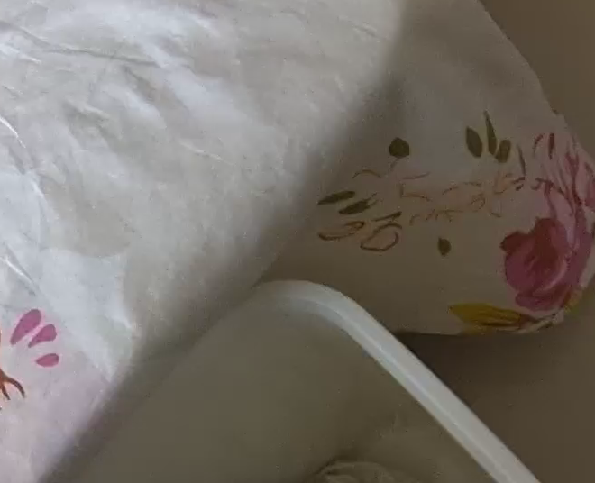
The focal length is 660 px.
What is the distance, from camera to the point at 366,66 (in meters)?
0.206

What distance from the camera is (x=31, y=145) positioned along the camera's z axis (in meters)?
0.247

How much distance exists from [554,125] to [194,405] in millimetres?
228

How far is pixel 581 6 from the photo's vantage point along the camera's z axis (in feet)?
1.732

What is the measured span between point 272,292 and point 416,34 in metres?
0.103

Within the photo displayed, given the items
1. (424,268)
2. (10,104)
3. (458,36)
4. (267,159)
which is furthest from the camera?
(424,268)

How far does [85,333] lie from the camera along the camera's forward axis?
0.204 m

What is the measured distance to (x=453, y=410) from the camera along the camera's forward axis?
20.9cm

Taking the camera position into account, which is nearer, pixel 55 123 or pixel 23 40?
pixel 55 123

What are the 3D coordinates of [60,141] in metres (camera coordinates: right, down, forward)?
(-0.087, -0.039, 0.240)

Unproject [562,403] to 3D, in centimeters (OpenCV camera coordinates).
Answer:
(18.9, 10.5, 43.7)

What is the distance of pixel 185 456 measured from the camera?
0.295 metres

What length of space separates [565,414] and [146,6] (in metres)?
0.369

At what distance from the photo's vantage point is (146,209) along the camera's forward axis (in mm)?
213

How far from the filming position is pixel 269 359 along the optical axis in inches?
11.03

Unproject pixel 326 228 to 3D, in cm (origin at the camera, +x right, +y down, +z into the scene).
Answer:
(1.2, -0.5, 26.8)

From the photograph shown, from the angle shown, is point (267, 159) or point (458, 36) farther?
point (458, 36)

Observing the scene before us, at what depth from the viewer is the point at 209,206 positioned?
20.5 cm

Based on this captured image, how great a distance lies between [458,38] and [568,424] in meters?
0.309

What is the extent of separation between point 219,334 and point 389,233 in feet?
0.293

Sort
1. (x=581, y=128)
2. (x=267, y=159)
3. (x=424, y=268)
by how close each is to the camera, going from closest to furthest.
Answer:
1. (x=267, y=159)
2. (x=424, y=268)
3. (x=581, y=128)

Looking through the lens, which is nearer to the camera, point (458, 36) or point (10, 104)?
point (458, 36)

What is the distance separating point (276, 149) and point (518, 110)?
13.2 cm
